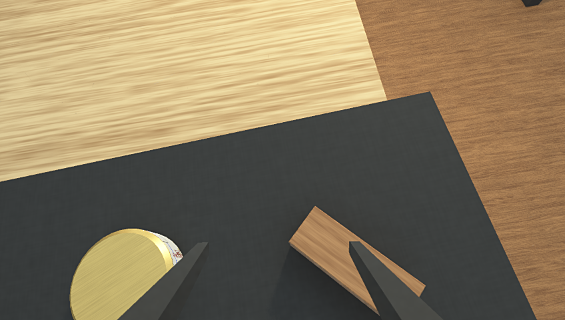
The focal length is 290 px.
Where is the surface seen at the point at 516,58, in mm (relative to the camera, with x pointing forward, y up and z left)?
(1299, 456, -1052)

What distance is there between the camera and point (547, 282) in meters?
0.970

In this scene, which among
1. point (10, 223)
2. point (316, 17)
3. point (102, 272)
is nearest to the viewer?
point (102, 272)

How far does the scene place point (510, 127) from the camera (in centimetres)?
118.1

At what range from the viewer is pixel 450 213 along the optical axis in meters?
0.263

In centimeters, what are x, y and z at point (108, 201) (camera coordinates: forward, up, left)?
(29.1, -4.1, 17.5)

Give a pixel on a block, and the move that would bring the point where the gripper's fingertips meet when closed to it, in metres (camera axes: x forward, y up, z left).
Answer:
(336, 257), offset (0.064, -0.027, -0.044)

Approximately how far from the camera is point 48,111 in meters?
0.338

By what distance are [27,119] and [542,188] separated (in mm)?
1482

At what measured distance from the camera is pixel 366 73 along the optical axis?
1.067ft

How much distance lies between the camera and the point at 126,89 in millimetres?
342

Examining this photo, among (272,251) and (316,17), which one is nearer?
(272,251)

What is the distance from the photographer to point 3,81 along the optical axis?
360 millimetres

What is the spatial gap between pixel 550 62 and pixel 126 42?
1.680 m

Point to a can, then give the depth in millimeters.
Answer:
(119, 273), 231 millimeters

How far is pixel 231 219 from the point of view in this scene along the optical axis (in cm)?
27.5

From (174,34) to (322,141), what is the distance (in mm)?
238

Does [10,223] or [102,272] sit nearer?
[102,272]

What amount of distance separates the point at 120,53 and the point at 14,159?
168mm
